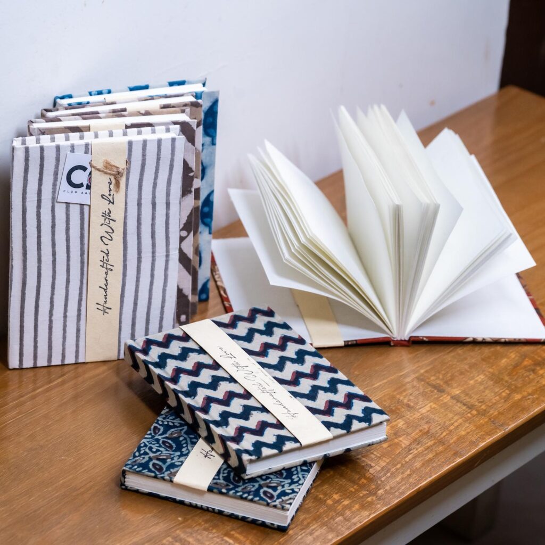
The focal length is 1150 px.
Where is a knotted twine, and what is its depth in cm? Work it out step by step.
Location: (112, 172)
Edges: (91, 160), (121, 178)
Apparent size = √((121 - 91)² + (178 - 160)²) = 35 px
Actual size ≈ 2.6 cm
Depth = focal length · actual size / apparent size = 1150 · 2.6 / 35 = 85.4 cm
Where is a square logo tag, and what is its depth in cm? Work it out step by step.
Location: (75, 180)
Edges: (73, 202), (79, 153)
Apparent size = √((79 - 73)² + (202 - 153)²) = 49 px
Actual size ≈ 3.6 cm
Depth = focal length · actual size / apparent size = 1150 · 3.6 / 49 = 84.5 cm
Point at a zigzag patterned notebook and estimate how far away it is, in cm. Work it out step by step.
Location: (242, 409)
Edges: (125, 350), (384, 433)
Apparent size = √((384 - 125)² + (433 - 350)²) = 272 px
Actual size ≈ 19.6 cm
Depth = focal length · actual size / apparent size = 1150 · 19.6 / 272 = 82.9 cm
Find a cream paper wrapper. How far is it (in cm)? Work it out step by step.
Location: (105, 254)
Edges: (101, 360), (109, 142)
Apparent size = √((109 - 101)² + (360 - 142)²) = 218 px
Actual size ≈ 16.6 cm
Depth = focal length · actual size / apparent size = 1150 · 16.6 / 218 = 87.6 cm
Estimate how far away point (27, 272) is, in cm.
86.3
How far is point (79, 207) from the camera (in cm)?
85.4
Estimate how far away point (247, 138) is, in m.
1.094
